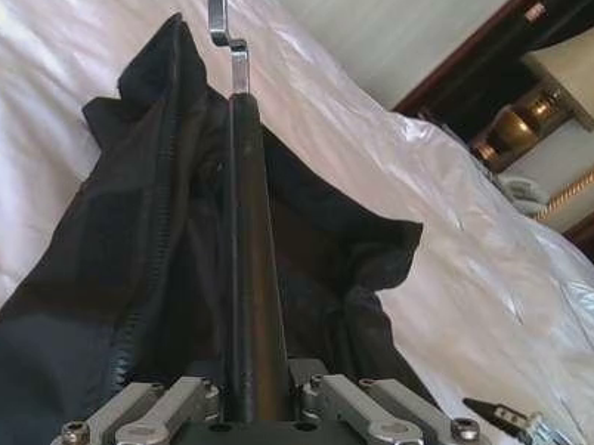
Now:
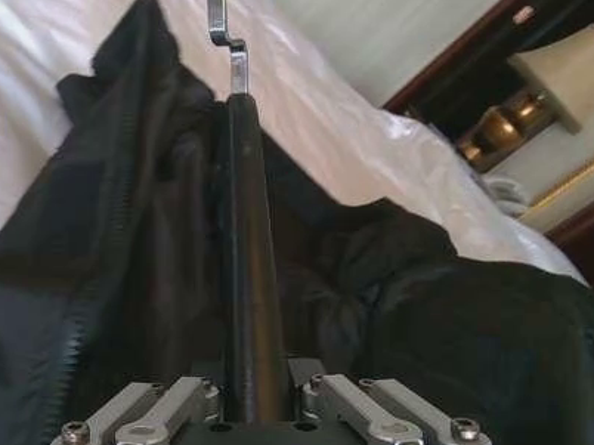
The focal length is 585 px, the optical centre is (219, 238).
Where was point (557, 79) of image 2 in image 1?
[572, 76]
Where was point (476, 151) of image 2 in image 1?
[490, 151]
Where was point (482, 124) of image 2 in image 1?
[496, 124]
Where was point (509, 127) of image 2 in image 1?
[523, 126]
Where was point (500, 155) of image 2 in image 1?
[515, 154]
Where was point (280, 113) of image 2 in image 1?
[295, 121]
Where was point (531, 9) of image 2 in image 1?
[542, 6]
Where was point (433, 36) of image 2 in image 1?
[444, 36]
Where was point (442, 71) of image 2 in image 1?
[454, 71]
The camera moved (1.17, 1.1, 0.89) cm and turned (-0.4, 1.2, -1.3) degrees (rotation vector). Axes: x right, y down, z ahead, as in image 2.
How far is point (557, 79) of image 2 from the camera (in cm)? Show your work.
Same point in image 1: (572, 76)
Lens distortion: small
Without the rotation = (572, 76) rotated by (0.4, -1.2, 1.3) degrees = (560, 81)
Parallax in x = 560 - 557 = 3 px, too small to triangulate
Depth by eye: about 236.8 cm
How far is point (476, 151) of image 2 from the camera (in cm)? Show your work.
Same point in image 1: (490, 151)
Lens distortion: small
Without the rotation = (490, 151) rotated by (0.4, -1.2, 1.3) degrees = (477, 154)
Parallax in y = 154 - 151 = 3 px, too small to triangulate
Depth by eye: about 265.8 cm
